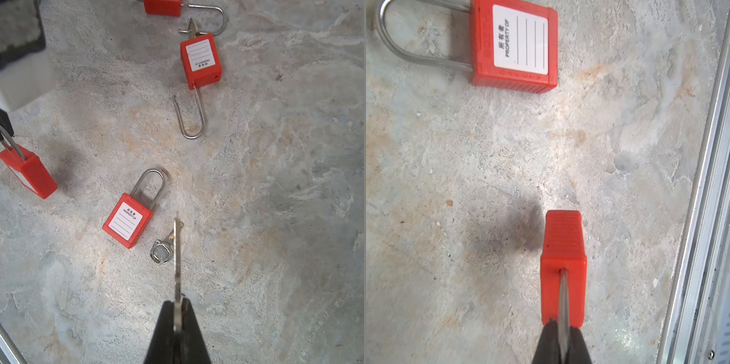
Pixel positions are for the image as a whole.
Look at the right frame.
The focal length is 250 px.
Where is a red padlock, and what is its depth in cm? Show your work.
Position in the image: (563, 263)
Edges: (539, 267), (587, 269)
Span in pixels = √((587 − 539)² + (269 − 267)²) = 48 px
True span ≈ 2.0 cm
Distance from the camera = focal length × true span / span in pixels = 250 × 2.0 / 48 = 10.4 cm
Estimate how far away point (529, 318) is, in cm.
17.7
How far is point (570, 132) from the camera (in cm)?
17.5
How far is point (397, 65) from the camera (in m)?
0.12
